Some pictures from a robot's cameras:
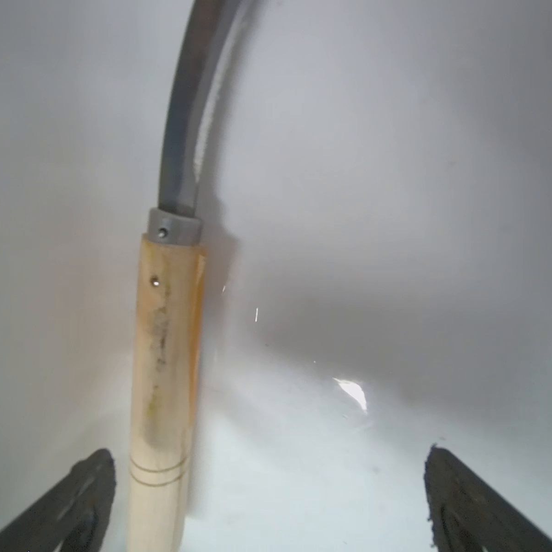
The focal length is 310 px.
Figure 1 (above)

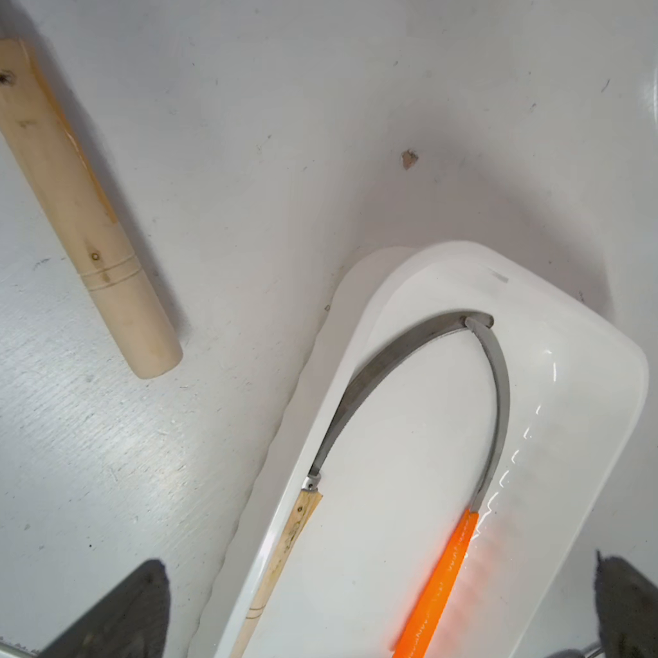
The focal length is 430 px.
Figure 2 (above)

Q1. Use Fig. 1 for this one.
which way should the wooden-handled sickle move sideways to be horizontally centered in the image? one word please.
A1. right

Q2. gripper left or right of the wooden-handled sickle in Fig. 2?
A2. left

